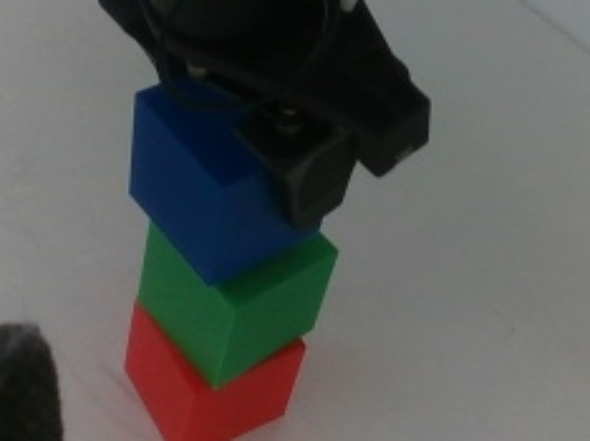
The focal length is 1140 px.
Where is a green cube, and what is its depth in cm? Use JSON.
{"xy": [230, 323], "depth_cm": 39.8}
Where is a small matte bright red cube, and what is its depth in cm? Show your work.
Pixel: (202, 414)
Opposite edges: (128, 376), (283, 411)
Size in pixels = √((283 − 128)² + (411 − 376)²) = 159 px
True size ≈ 6.5 cm
Distance from the camera = focal length × true size / size in pixels = 1140 × 6.5 / 159 = 46.6 cm
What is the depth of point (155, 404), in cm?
46.3
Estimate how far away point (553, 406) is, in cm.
52.1
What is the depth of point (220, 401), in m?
0.443
